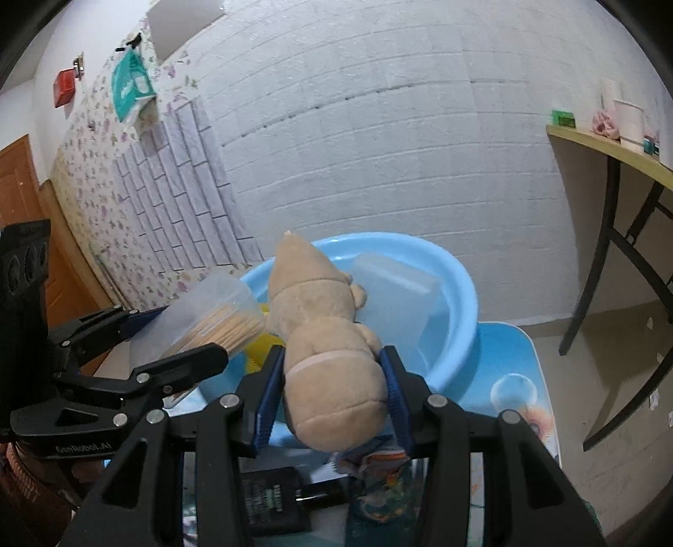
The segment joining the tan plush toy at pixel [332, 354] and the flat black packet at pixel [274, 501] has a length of 5.8 inches.
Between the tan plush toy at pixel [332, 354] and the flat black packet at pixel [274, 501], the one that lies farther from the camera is the flat black packet.
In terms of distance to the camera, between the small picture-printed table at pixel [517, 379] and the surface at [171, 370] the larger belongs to the small picture-printed table at pixel [517, 379].
